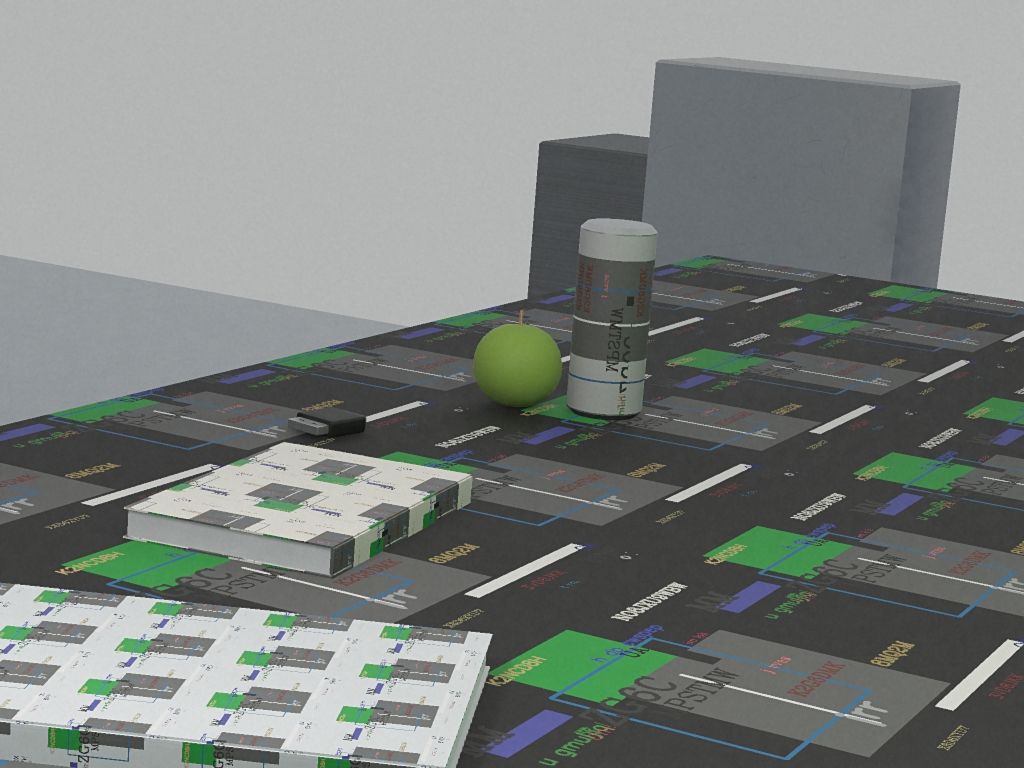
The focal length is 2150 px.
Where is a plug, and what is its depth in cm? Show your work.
Position in the image: (328, 422)
Edges: (288, 422), (365, 422)
Apparent size = 365 - 288 = 77 px
True size ≈ 5.0 cm
Depth = focal length × true size / apparent size = 2150 × 5.0 / 77 = 139.6 cm
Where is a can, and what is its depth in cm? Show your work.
Position in the image: (611, 318)
Edges: (602, 419), (620, 219)
Apparent size = √((620 - 602)² + (419 - 219)²) = 201 px
True size ≈ 13.8 cm
Depth = focal length × true size / apparent size = 2150 × 13.8 / 201 = 147.6 cm
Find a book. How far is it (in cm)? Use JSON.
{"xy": [300, 508], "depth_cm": 114.6}
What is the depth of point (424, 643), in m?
0.948
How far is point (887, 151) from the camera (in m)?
2.549
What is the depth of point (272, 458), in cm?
124.6
